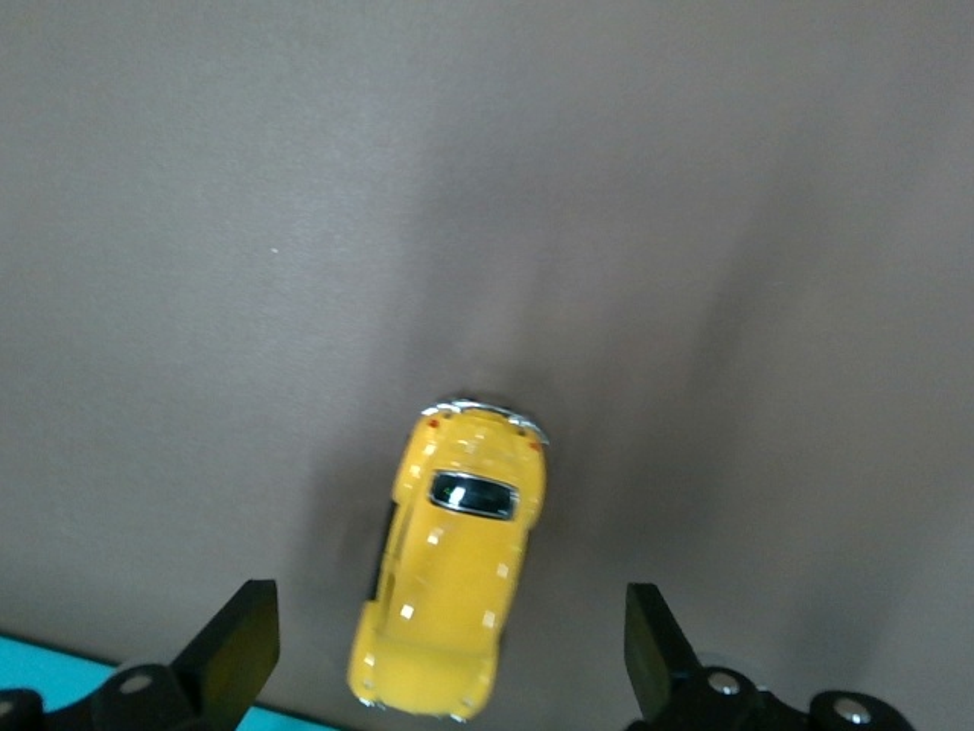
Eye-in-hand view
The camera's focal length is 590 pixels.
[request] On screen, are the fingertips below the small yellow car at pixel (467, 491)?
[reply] Yes.
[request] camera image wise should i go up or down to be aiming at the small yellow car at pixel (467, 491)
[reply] Up.
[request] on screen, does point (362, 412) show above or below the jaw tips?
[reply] Above.
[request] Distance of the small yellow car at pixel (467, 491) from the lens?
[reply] 0.167 m.
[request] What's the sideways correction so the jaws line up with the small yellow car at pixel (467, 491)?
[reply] Right 0.004 m.
